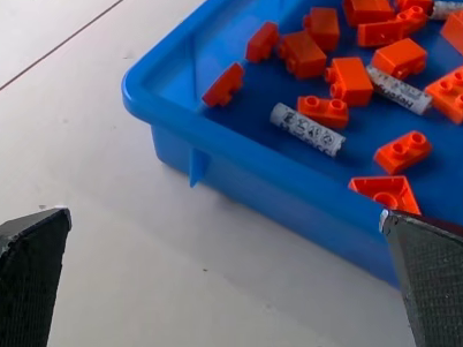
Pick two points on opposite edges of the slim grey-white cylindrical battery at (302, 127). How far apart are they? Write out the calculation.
Actual size ≈ 4.5 cm
Edges: (272, 111), (340, 147)
Size in the image = √((340 - 272)² + (147 - 111)²) = 77 px
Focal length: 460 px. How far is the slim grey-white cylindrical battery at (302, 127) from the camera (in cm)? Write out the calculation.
Depth = focal length × actual size / size in the image = 460 × 4.5 / 77 = 26.9 cm
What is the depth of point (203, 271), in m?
0.228
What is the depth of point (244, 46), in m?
0.302
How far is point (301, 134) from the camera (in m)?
0.264
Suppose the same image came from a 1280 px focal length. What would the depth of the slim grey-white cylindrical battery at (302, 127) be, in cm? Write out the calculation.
Depth = focal length × actual size / size in the image = 1280 × 4.5 / 77 = 74.8 cm
